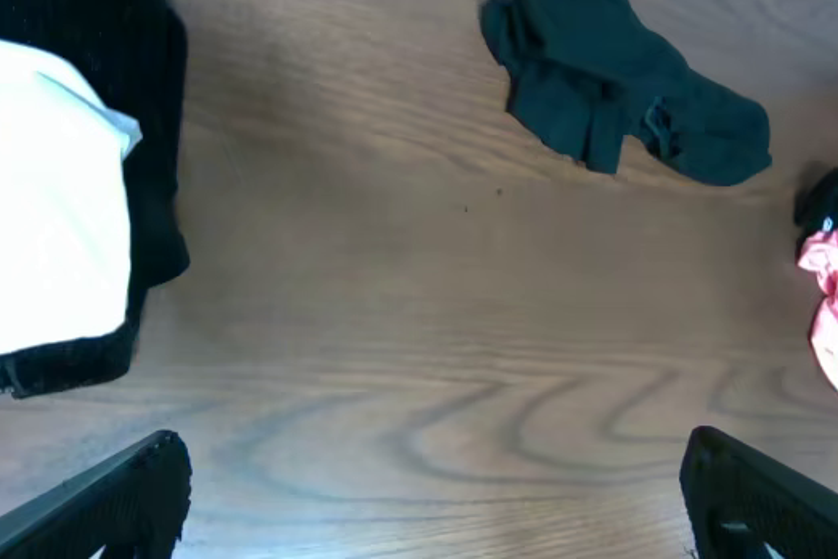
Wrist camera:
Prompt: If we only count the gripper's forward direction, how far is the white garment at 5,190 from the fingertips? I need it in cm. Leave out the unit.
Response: 14.9

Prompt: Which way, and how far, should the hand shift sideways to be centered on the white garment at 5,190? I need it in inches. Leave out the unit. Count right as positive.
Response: -7.3

